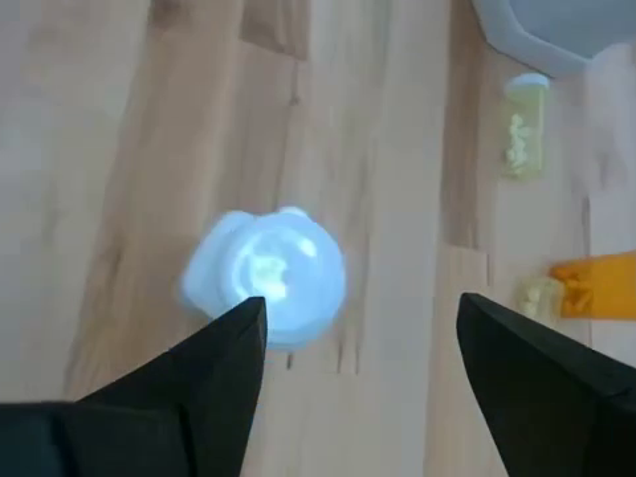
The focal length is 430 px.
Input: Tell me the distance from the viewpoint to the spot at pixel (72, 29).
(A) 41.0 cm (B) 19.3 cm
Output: B
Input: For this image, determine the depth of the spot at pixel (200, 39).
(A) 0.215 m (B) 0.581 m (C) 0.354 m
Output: A
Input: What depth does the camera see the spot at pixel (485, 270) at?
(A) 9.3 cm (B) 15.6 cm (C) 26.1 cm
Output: C
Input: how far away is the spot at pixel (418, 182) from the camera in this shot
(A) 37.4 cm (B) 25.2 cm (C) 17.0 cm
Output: B
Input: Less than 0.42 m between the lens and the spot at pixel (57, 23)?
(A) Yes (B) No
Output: A
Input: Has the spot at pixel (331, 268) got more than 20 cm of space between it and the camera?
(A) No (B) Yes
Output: A
